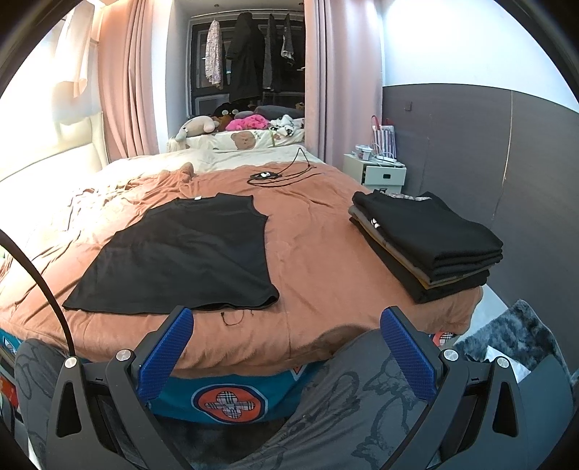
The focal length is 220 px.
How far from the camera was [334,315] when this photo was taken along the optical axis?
1.176 feet

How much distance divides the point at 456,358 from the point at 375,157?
188.0cm

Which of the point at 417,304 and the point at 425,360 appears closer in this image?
the point at 425,360

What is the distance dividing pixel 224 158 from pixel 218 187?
2.323 feet

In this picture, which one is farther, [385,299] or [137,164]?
[137,164]

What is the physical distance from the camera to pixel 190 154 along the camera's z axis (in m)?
1.453

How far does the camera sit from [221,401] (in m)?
0.390

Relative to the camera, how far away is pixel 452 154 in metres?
1.153

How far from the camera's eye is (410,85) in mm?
1348

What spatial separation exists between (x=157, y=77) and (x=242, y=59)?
801 millimetres

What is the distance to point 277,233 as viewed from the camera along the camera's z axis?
596mm

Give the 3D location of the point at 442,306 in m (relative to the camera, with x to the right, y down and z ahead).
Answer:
(0.317, 0.134, 0.377)

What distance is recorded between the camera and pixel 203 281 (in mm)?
415

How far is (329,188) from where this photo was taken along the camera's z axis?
885mm

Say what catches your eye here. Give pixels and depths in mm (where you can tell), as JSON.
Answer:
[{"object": "black cable", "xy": [279, 174]}, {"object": "loose thread", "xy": [229, 324]}, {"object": "brown blanket", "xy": [315, 253], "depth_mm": 505}]

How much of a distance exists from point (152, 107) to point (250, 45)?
107.4 cm

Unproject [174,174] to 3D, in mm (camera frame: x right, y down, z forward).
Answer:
(-592, -350, 1080)
